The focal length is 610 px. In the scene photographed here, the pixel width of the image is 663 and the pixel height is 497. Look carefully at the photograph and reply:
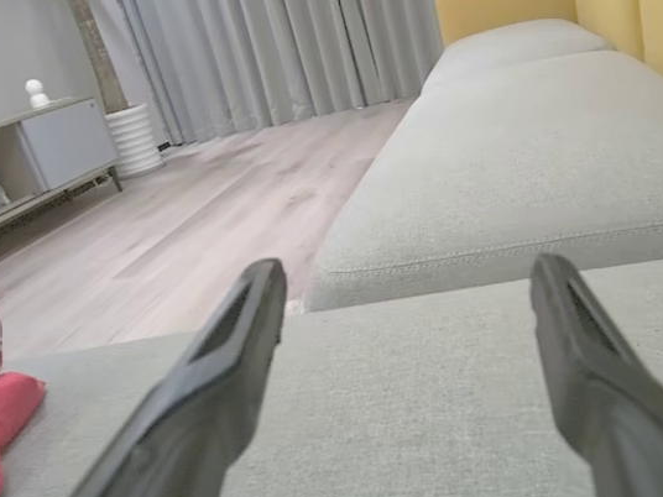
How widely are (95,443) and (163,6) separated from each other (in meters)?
3.919

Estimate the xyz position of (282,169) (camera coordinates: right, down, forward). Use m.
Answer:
(-0.210, -0.348, 2.724)

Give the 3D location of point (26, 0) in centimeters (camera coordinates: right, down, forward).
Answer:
(-154.4, -126.6, 322.0)

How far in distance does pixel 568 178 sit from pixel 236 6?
11.431 ft

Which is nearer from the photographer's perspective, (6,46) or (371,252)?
(371,252)

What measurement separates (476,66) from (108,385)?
1.478m

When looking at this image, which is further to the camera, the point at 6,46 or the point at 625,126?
the point at 6,46

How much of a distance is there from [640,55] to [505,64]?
33.6cm

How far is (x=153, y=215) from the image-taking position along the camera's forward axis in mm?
2551

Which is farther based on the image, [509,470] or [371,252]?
[371,252]

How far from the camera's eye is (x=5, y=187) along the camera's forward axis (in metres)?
2.783

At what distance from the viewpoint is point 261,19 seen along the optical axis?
12.193ft

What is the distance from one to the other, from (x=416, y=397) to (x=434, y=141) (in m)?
0.654

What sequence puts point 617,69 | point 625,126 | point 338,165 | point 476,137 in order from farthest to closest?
point 338,165
point 617,69
point 476,137
point 625,126

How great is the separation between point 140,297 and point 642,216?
1427 mm

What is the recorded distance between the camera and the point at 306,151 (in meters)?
2.955

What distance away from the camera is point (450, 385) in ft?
1.096

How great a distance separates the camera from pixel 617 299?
37.9cm

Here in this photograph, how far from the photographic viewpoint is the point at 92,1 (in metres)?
3.610

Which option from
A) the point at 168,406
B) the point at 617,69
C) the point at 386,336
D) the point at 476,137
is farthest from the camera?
the point at 617,69

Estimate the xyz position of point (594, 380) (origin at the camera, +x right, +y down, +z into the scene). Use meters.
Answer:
(0.033, 0.017, 0.075)

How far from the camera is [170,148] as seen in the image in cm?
417.0

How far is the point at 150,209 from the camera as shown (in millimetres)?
2646
